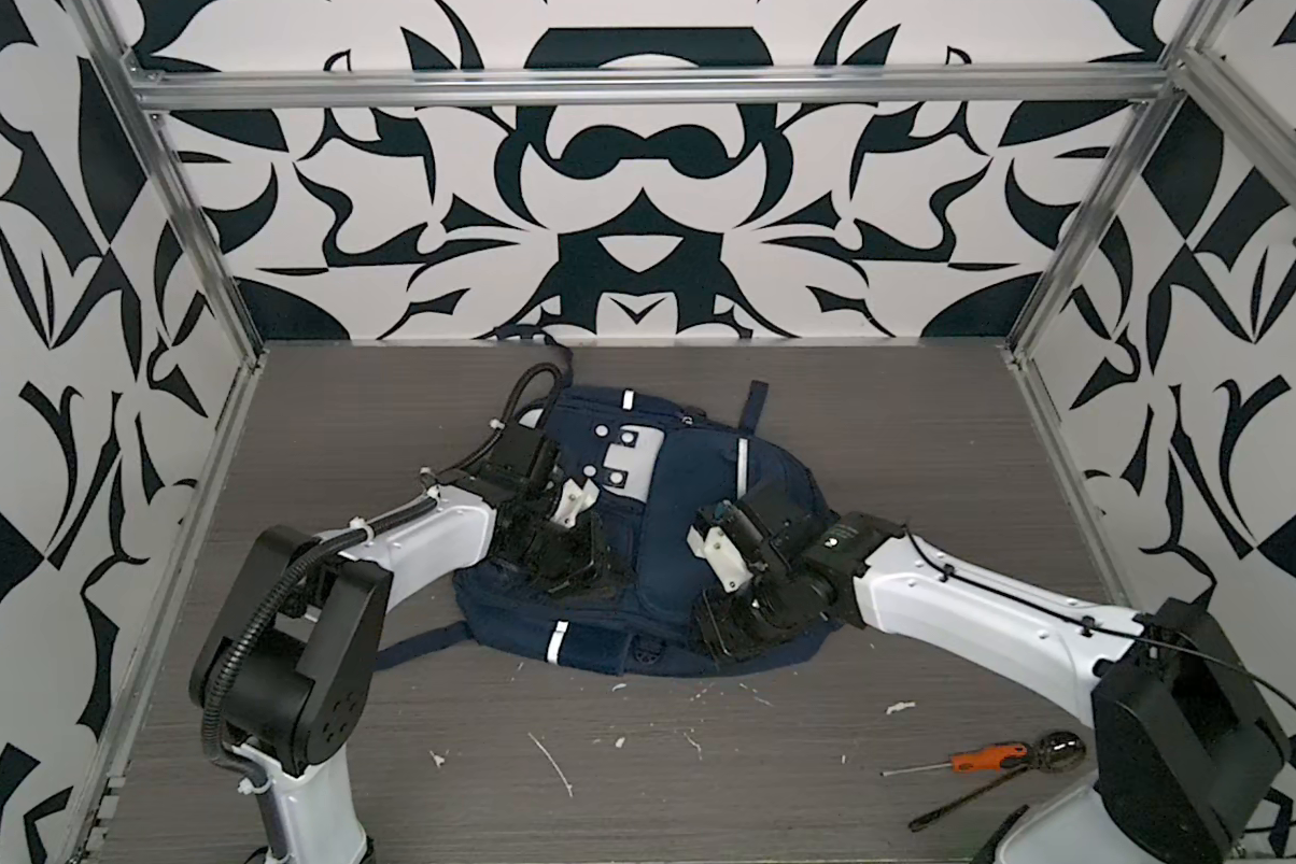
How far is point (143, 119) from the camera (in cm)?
97.1
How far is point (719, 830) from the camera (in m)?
0.81
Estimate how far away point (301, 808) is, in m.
0.56
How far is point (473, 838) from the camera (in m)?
0.81
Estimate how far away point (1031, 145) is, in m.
1.04
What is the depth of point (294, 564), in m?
0.55
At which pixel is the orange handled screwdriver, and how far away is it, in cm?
(970, 762), 83.6 cm
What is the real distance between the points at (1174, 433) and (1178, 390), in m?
0.05
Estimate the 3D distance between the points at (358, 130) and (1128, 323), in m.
1.01
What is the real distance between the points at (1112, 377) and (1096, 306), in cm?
11.2
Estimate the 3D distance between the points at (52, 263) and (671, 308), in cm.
78.7
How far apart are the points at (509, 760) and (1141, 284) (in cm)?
95.1
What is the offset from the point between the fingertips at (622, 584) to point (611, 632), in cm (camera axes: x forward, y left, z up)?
-1.3, 1.2, -5.0
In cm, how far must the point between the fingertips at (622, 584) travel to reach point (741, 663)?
15.3
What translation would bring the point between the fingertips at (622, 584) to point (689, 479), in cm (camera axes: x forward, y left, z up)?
6.6, -8.2, 11.4
